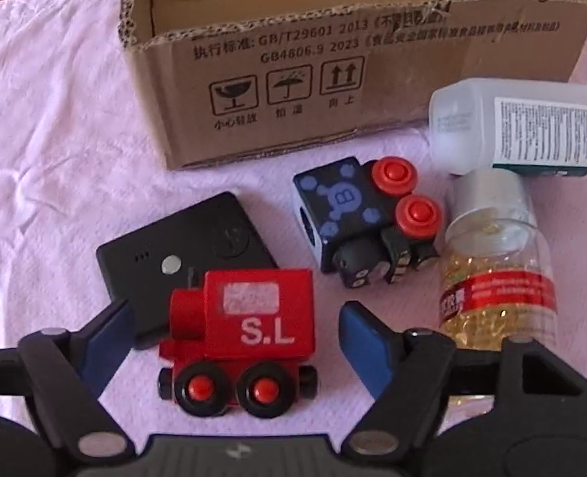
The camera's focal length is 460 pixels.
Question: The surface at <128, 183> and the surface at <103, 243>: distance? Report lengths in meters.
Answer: My estimate is 0.035 m.

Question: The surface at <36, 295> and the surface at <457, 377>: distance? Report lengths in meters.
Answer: My estimate is 0.173 m.

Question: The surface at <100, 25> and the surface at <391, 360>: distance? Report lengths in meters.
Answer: My estimate is 0.303 m.

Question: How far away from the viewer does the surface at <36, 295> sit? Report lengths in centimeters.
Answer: That's 18.1 cm.

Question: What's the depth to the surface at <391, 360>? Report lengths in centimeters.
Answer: The camera is 10.3 cm from the surface at <391, 360>.

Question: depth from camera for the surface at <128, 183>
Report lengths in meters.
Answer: Estimated at 0.215 m.

